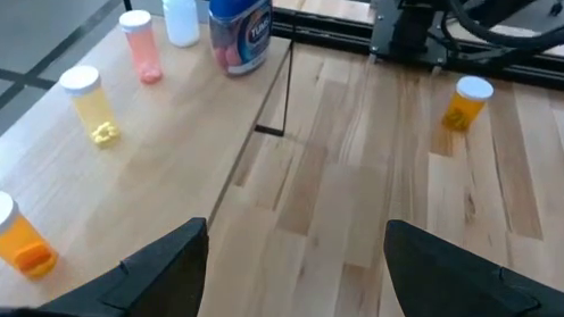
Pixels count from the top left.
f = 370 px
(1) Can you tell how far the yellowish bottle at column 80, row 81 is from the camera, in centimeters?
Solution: 26.3
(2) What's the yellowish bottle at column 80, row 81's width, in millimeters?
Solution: 24
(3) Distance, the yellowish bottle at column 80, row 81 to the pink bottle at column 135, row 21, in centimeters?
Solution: 8.6
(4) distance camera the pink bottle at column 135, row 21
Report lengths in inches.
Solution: 12.4
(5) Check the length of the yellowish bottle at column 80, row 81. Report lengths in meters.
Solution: 0.065
